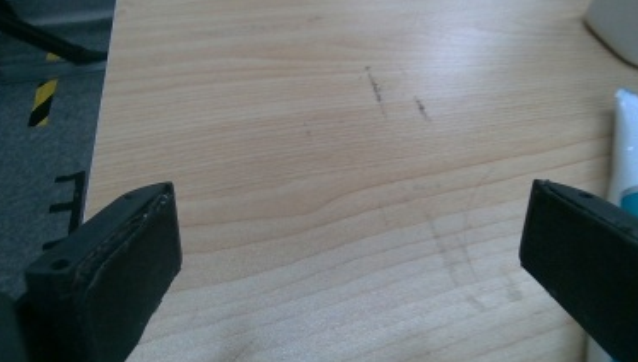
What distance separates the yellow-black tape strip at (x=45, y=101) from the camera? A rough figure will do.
Approximately 1.08 meters.

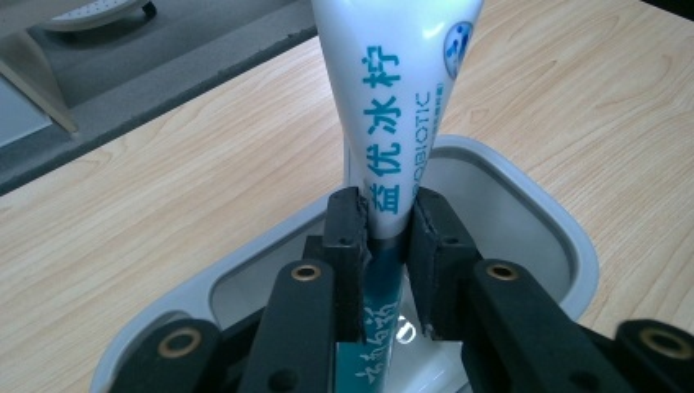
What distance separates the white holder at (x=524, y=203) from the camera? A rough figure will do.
Approximately 0.12 meters.

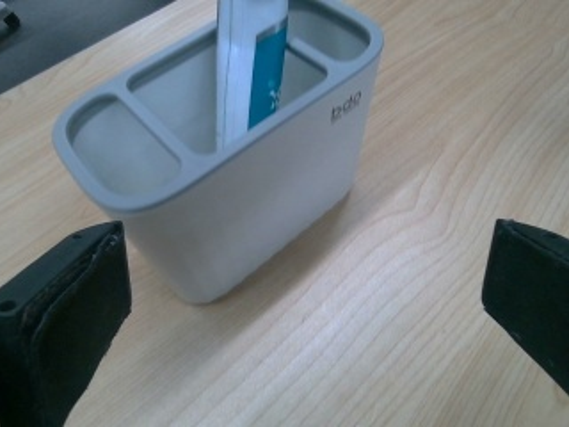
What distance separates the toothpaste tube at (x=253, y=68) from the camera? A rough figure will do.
Approximately 0.18 meters.

